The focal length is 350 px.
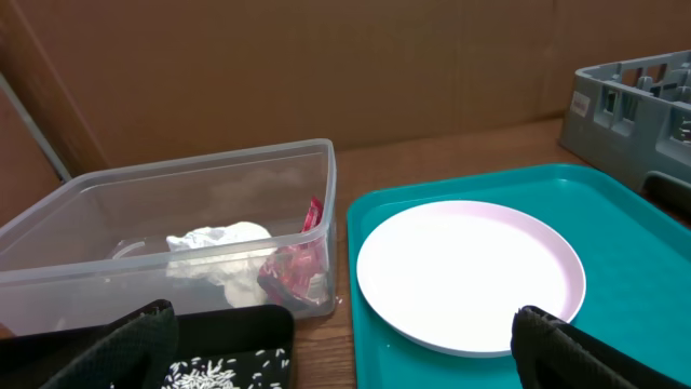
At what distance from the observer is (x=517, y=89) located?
57.0 cm

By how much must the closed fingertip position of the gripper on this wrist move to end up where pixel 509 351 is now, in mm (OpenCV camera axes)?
(110, 71, 138)

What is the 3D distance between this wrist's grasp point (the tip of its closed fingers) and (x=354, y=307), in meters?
0.205

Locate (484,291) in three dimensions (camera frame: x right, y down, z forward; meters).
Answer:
(0.117, 0.081, 0.297)

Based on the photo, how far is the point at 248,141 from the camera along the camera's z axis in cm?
62.5

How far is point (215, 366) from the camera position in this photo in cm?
27.7

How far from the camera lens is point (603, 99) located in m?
0.434

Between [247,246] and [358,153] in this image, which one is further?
[358,153]

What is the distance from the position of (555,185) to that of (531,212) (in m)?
0.069

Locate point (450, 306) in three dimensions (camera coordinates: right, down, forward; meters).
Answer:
(0.086, 0.091, 0.288)

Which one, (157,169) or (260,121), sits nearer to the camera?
(157,169)

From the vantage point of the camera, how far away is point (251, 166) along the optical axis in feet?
1.345

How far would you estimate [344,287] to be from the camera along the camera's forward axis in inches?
13.13

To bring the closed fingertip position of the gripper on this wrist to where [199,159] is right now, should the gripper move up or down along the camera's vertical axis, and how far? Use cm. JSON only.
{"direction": "up", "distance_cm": 7.7}

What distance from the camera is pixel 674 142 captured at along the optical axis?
1.159 ft

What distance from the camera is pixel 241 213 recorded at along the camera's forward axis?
1.447 feet

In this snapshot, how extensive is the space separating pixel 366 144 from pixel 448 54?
0.194m

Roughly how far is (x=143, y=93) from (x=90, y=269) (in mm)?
434

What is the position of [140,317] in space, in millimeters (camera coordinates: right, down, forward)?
(-47, 28, 79)

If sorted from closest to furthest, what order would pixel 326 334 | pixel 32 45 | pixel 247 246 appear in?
pixel 247 246 < pixel 326 334 < pixel 32 45

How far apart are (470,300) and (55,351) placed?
339mm

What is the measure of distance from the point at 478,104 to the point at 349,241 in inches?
14.32

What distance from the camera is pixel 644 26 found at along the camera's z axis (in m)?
0.527

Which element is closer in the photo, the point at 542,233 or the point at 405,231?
the point at 542,233

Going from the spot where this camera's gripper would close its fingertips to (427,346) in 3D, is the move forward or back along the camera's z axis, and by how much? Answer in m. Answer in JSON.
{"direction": "forward", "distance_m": 0.154}

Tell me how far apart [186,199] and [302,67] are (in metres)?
0.272

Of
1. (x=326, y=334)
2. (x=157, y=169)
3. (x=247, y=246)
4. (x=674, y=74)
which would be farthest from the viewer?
(x=674, y=74)
